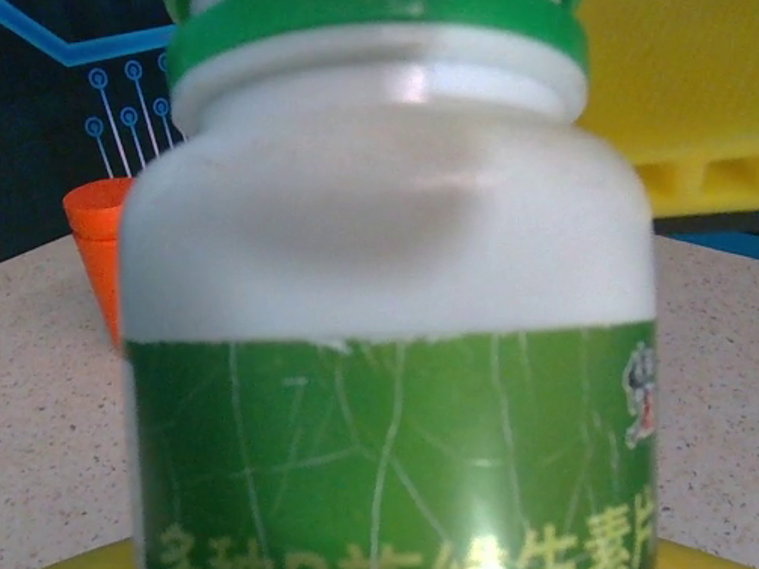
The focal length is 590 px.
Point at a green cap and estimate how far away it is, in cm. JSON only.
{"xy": [269, 3], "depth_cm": 4.7}
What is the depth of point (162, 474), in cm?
4.9
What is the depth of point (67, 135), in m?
0.527
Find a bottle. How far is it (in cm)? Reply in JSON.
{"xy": [387, 264], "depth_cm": 4.5}
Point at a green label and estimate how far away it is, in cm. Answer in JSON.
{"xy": [396, 516], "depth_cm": 4.5}
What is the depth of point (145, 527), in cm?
5.0
